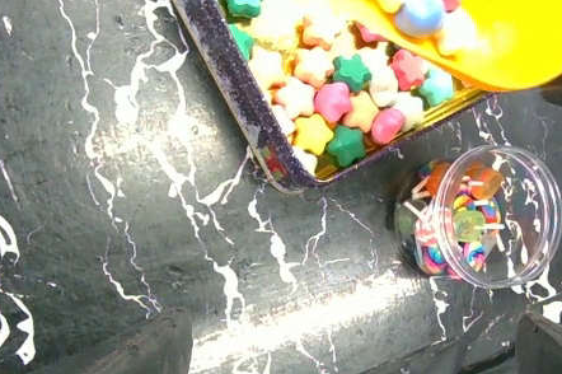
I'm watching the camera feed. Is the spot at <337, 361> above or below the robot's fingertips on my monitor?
below

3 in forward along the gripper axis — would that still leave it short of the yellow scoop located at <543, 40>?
yes

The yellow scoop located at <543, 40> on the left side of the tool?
no

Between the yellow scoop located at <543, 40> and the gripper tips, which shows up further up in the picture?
the yellow scoop located at <543, 40>

